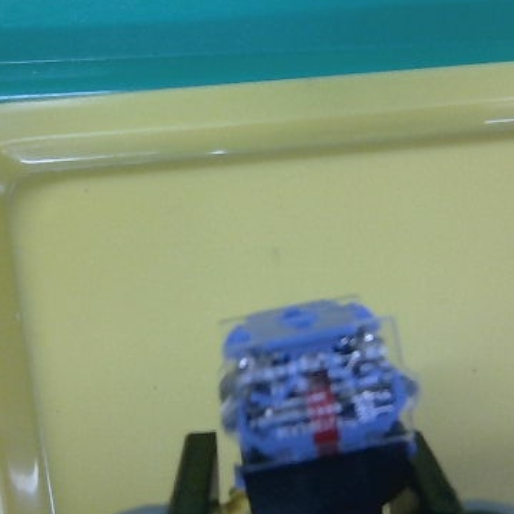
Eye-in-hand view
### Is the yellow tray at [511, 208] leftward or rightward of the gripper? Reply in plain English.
I'd say right.

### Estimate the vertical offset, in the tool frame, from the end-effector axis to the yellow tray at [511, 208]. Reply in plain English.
It's 5.7 cm up.

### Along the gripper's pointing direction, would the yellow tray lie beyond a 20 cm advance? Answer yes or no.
No

